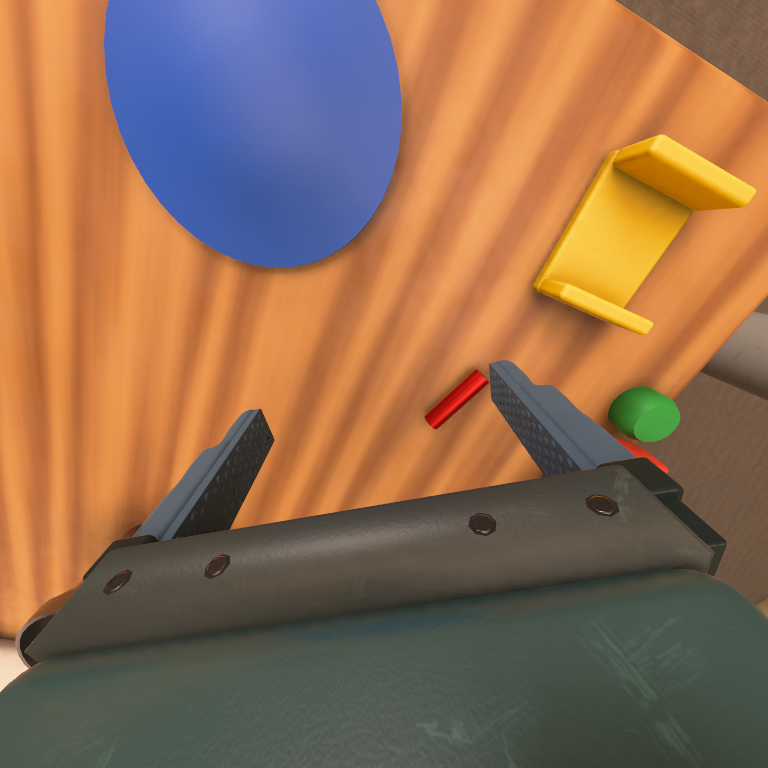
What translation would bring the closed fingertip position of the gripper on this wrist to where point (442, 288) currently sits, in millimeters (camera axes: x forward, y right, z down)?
(78, 47, -81)

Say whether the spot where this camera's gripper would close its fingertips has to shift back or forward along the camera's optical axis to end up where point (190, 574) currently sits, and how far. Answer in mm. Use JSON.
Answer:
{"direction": "back", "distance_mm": 94}

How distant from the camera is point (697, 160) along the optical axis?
0.537ft

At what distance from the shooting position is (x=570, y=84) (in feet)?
0.597

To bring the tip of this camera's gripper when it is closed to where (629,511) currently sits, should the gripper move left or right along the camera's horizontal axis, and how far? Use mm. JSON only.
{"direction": "right", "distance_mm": 45}

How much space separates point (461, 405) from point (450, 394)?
13 millimetres

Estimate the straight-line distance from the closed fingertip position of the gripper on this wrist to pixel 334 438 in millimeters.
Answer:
147

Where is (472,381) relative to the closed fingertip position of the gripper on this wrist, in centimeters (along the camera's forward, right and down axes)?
(9.7, 7.5, -1.2)

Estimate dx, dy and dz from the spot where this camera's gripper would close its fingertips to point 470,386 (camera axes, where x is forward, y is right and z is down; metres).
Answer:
(0.097, 0.074, -0.008)

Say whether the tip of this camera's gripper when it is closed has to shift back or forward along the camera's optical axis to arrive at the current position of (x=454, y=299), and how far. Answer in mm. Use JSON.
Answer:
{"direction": "forward", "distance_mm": 82}

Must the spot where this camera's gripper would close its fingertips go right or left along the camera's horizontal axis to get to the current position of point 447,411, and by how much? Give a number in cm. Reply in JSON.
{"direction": "right", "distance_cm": 5.7}

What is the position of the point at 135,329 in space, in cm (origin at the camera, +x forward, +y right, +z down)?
(24.1, -19.3, -4.2)

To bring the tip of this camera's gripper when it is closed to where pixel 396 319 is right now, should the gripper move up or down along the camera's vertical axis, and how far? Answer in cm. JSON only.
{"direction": "up", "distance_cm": 6.0}

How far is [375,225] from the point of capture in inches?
8.35

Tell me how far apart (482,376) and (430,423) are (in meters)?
0.058

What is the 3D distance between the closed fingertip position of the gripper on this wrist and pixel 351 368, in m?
0.110

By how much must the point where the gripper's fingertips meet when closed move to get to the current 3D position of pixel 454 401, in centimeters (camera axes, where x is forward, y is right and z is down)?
(10.3, 6.2, 0.5)

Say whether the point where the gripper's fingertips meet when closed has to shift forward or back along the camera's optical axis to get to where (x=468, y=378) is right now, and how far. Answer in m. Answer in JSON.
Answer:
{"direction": "forward", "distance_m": 0.100}

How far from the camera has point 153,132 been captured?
181mm
